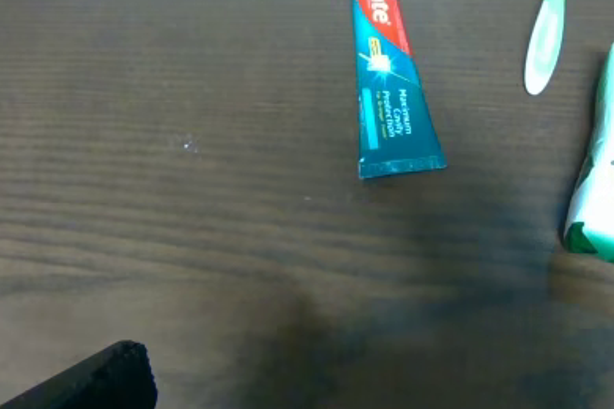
Compute the depth of the toothbrush at <547, 33> in camera coordinates. I need it in centimeters. Roughly is fine. -> 23cm
Compute the depth of the toothpaste tube at <400, 147> in camera coordinates. I need it in centimeters. Roughly is fine. -> 20cm
Determine the lateral and vertical displacement of the end effector required to align it with the toothbrush at <547, 33> in the tool frame. I need it in centimeters. Roughly is fine. -> Right by 7cm and up by 3cm
